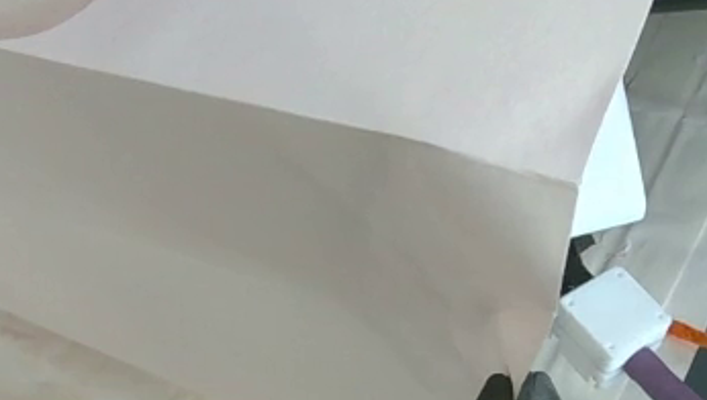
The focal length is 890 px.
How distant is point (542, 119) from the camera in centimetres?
11.5

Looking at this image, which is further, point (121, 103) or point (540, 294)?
point (121, 103)

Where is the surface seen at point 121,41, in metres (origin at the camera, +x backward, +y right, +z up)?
(-0.146, -0.034, 0.024)

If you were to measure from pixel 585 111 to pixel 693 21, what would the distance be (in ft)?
0.573

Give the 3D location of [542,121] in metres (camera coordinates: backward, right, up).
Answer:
(-0.114, 0.025, 0.010)

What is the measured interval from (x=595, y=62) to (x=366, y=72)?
0.031m

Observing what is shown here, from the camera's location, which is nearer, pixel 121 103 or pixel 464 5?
pixel 464 5

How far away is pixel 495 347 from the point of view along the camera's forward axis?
0.449ft

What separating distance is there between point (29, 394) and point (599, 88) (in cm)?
27.2

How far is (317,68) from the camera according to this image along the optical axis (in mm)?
128

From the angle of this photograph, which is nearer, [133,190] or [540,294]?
[540,294]

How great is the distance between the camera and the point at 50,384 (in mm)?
333

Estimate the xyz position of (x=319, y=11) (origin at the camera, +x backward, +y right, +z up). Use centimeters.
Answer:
(-13.4, -0.4, 2.7)

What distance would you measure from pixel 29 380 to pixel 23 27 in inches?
8.05

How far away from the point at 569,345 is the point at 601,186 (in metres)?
0.038

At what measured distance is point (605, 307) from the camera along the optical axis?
0.587 feet

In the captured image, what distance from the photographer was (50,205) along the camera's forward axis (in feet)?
0.618

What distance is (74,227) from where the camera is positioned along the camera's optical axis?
0.191 meters

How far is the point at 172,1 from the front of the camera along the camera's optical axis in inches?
5.82

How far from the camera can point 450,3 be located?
0.419 ft
